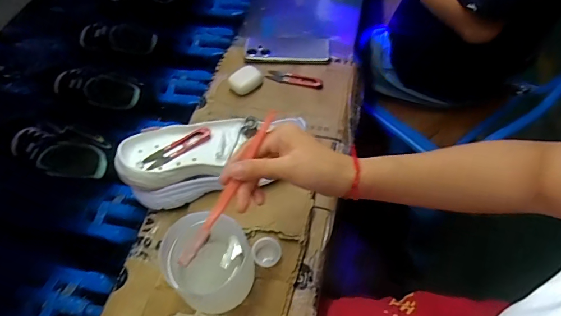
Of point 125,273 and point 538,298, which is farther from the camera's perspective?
point 125,273

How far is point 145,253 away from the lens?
50.4cm

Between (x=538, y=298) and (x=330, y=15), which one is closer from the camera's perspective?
(x=538, y=298)

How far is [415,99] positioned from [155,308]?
2.374ft

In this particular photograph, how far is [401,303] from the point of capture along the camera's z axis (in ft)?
1.732

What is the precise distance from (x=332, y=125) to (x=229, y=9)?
469 millimetres

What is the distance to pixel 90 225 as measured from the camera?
57.6 cm

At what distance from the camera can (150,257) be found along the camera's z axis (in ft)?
1.634

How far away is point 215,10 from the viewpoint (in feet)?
3.020

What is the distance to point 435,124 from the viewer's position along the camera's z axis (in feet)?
2.910

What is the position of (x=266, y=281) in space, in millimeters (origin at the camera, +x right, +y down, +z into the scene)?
(-17, 151, 471)

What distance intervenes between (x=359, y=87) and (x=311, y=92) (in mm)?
102

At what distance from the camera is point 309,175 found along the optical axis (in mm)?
362

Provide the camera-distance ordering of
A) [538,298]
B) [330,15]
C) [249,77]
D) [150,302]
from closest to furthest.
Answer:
[538,298] → [150,302] → [249,77] → [330,15]

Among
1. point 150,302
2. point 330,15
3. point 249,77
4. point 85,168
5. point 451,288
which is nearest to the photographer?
point 150,302

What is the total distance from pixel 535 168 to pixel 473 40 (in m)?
0.384

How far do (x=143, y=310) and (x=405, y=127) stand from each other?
2.225 feet

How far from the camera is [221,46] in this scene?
0.824 metres

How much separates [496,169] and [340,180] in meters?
0.156

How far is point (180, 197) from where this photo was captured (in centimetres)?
51.9

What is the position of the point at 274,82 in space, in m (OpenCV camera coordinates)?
(-0.011, -0.134, 0.686)

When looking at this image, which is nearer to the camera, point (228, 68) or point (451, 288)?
point (228, 68)

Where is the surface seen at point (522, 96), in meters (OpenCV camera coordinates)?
(0.589, -0.149, 0.943)
